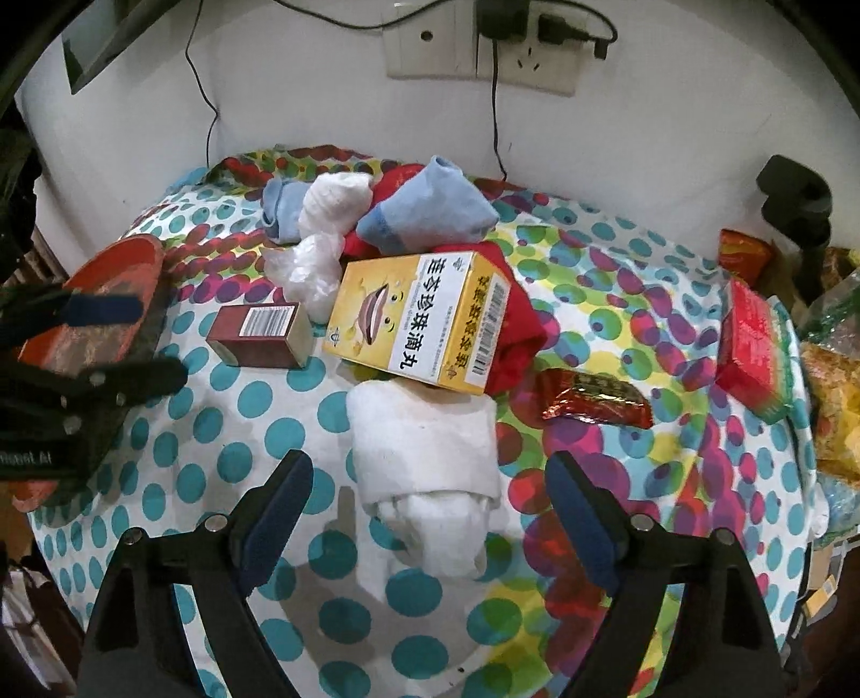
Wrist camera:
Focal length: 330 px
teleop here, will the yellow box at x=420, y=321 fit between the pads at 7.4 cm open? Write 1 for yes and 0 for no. 1
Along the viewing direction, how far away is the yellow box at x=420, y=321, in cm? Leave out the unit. 12.4
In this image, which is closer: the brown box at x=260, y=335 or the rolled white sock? rolled white sock
